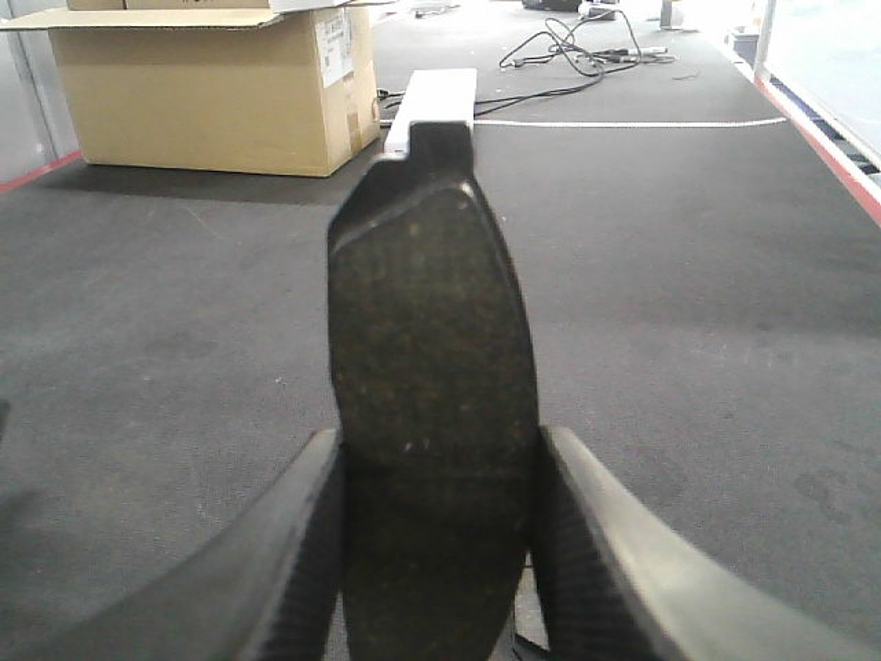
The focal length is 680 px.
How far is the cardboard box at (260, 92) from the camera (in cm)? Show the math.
Actual size ≈ 50.8 cm
Edge pixels: (65, 92), (375, 92)
Apparent size = 375 − 65 = 310 px
Distance from the camera = focal length × actual size / apparent size = 680 × 50.8 / 310 = 111.4 cm
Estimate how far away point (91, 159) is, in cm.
118.9
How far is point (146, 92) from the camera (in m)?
1.09
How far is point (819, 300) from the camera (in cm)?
68.3
